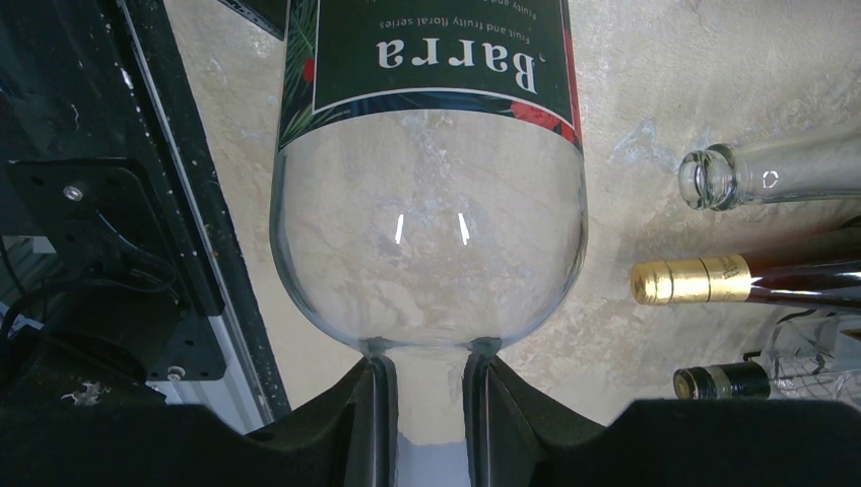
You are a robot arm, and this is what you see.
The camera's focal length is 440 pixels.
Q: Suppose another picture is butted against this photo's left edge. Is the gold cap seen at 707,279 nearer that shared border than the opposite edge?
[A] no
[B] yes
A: [A]
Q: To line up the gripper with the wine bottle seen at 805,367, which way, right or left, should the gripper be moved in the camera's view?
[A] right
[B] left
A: [A]
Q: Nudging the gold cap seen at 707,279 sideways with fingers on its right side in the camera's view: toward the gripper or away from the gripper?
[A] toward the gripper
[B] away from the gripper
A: [A]
